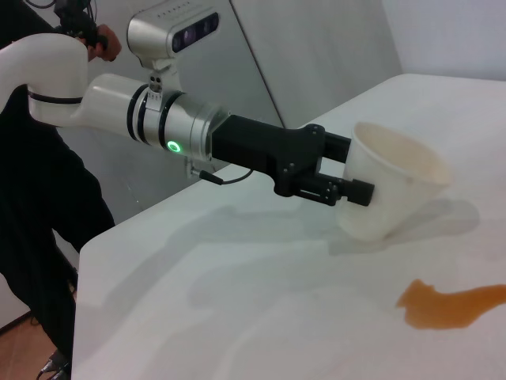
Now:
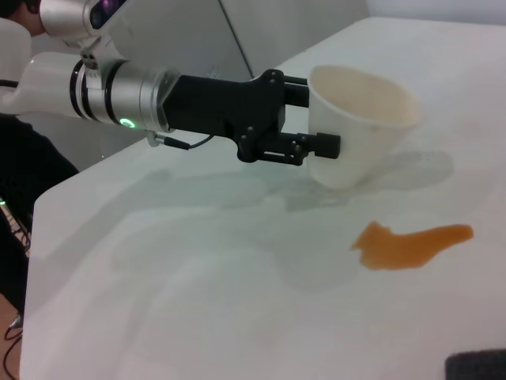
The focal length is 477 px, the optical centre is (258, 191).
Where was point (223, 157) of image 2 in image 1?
[263, 209]
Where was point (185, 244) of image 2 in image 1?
[229, 296]
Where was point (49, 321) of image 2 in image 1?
[99, 369]
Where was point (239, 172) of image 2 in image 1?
[280, 225]
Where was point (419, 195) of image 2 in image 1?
[461, 254]
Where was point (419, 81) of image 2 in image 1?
[455, 140]
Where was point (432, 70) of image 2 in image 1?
[467, 129]
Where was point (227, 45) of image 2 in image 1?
[259, 96]
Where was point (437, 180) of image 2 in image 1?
[478, 239]
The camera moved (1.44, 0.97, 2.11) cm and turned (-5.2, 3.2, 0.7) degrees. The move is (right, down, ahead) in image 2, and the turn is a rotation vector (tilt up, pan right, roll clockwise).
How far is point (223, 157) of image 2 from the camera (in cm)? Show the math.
Same point in image 1: (263, 209)
Lens distortion: small
Without the rotation = (263, 209) rotated by (5.2, -3.2, -0.7) degrees = (236, 166)
Disparity in x = 236 - 223 = 13 px
Pixels from centre = 236 - 258 = -22 px
Depth = (focal length × move right - pixels from centre × move ahead) / disparity = (477 × 1.44 - (-22) × 2.11) / 13 = (686.88 - (-46.42)) / 13 = 733.3 / 13 = 56.4 cm
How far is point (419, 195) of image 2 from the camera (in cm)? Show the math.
Same point in image 1: (461, 254)
Lens distortion: small
Without the rotation = (461, 254) rotated by (5.2, -3.2, -0.7) degrees = (429, 207)
Disparity in y = 207 - 195 = 12 px
Pixels from centre = 207 - 191 = 16 px
Depth = (focal length × move down - pixels from centre × move ahead) / disparity = (477 × 0.97 - 16 × 2.11) / 12 = (462.69 - 33.76) / 12 = 428.93 / 12 = 35.7 cm
